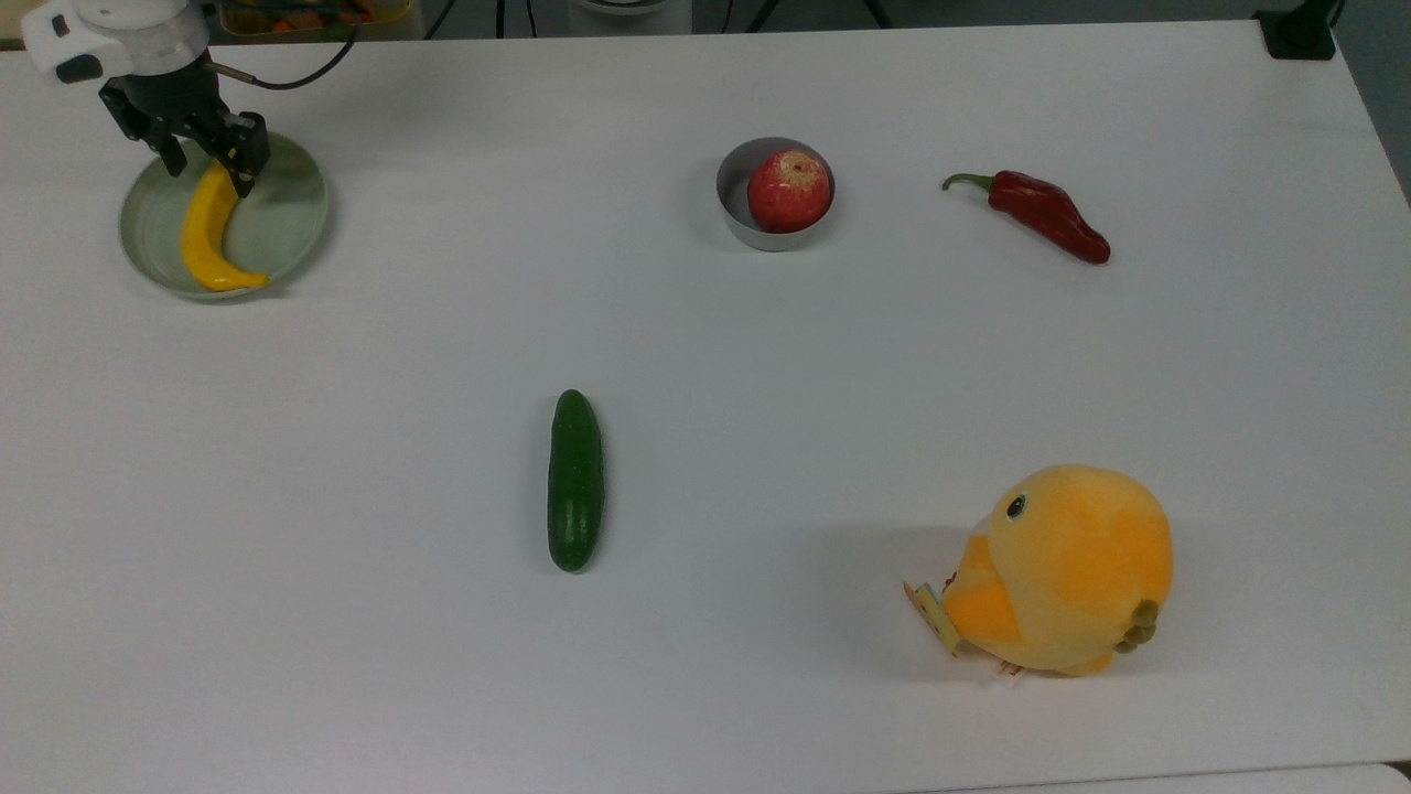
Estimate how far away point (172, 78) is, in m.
0.798
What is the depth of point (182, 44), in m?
0.774
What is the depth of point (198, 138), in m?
0.875
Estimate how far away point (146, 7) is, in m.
0.733
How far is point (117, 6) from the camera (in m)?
0.723
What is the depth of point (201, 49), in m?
0.795
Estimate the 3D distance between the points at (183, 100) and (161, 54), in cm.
5.7
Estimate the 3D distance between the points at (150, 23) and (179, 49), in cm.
3.1
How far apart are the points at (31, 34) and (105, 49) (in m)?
0.058
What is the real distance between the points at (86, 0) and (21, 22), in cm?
7.8
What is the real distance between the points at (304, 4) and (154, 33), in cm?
11.7
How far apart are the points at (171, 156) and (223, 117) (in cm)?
10.9
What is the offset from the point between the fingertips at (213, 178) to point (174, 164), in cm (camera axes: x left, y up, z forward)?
3.0, 1.0, -1.4
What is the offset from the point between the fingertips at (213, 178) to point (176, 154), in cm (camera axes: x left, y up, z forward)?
2.7, 1.9, -1.6
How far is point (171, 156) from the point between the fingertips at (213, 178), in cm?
4.0
